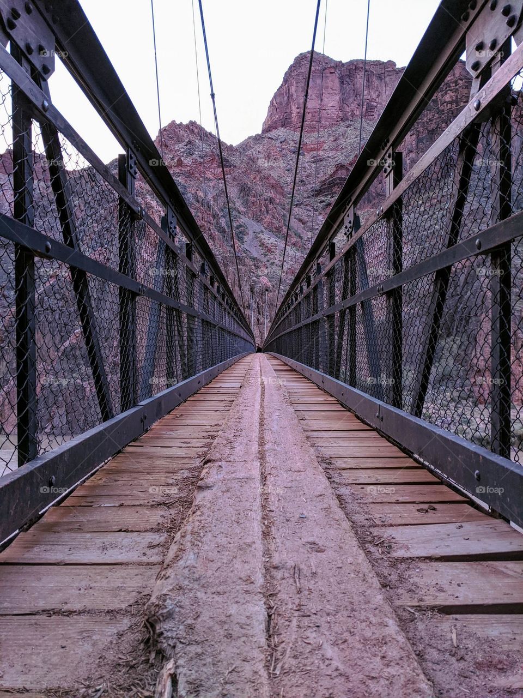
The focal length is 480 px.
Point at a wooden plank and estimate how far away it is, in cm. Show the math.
Position in the image: (101, 518)
Edge pixels: (32, 526), (168, 516)
Apparent span = sqrt((168 - 32)^2 + (526 - 516)^2) = 136 px
Real span: about 45.6 cm
Distance from the camera = focal length * real span / apparent span = 480 * 45.6 / 136 = 160.9 cm
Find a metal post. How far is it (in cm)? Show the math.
Position in the image: (25, 279)
Edge pixels: (11, 42), (29, 461)
Apparent span = sqrt((29 - 11)^2 + (461 - 42)^2) = 419 px
Real span: about 142.0 cm
Distance from the camera = focal length * real span / apparent span = 480 * 142.0 / 419 = 162.7 cm
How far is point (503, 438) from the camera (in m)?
1.654
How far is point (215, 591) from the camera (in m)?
1.148
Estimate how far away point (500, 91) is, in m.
1.614
